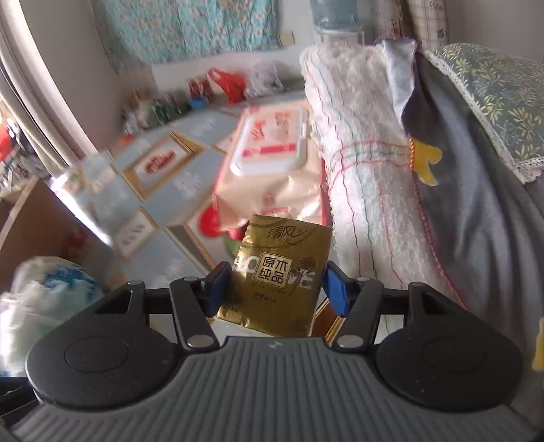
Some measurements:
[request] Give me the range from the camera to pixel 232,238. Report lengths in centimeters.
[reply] 25.6 centimeters
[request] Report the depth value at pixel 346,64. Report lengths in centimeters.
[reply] 30.9 centimeters
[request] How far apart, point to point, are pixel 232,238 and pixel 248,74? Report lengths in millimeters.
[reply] 1547 millimeters
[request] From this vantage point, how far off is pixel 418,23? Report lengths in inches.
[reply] 40.0 inches
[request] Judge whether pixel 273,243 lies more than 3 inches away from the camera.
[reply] yes
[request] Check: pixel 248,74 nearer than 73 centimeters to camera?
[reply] no
